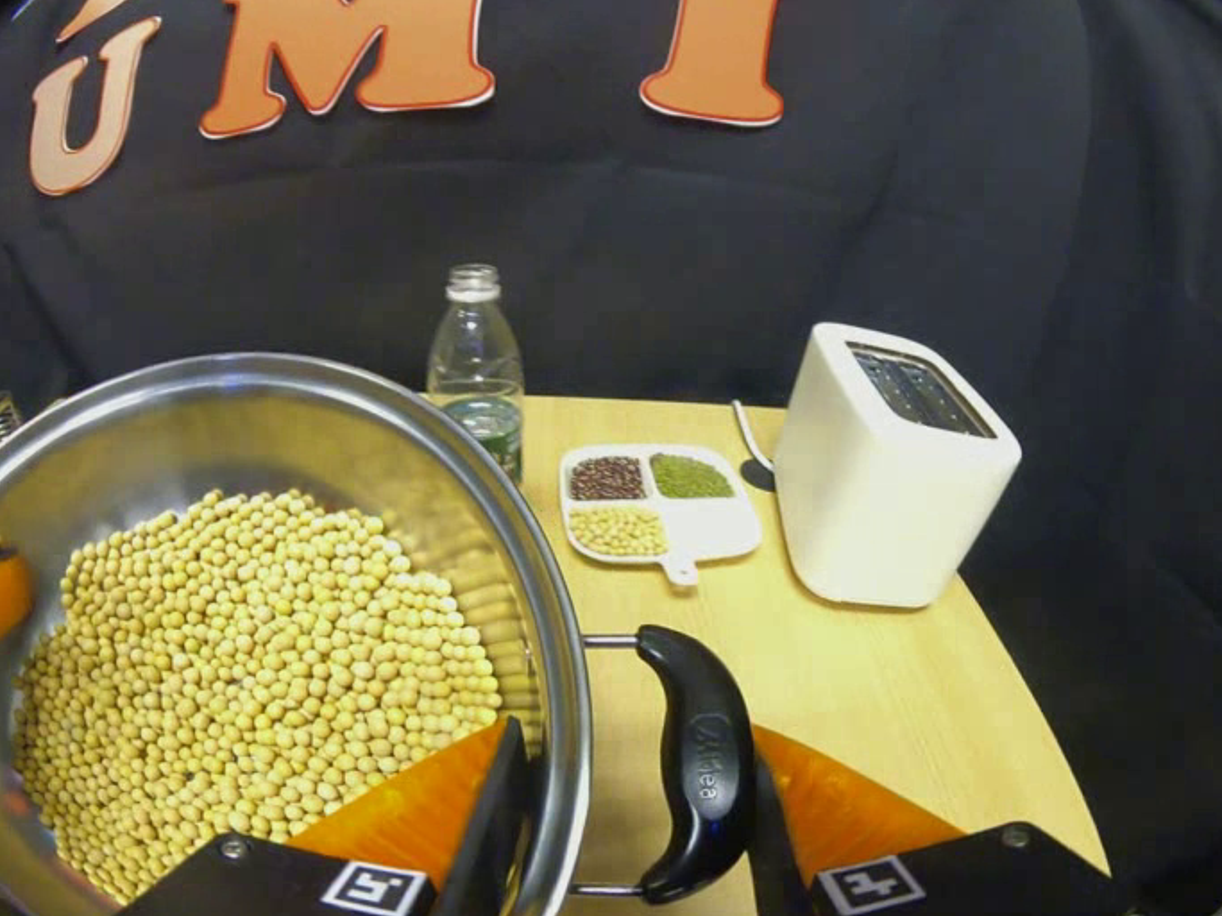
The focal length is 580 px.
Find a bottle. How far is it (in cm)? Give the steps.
Position in the image: (473, 349)
Endpoints: (428, 371), (521, 373)
Apparent size = √((521 − 428)² + (373 − 371)²) = 93 px
Physical size ≈ 5.6 cm
Distance = focal length × physical size / apparent size = 580 × 5.6 / 93 = 34.9 cm
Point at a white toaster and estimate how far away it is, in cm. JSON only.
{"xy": [893, 462], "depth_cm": 31.5}
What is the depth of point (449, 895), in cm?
6.2
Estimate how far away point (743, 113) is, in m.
0.460
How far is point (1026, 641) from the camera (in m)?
0.677
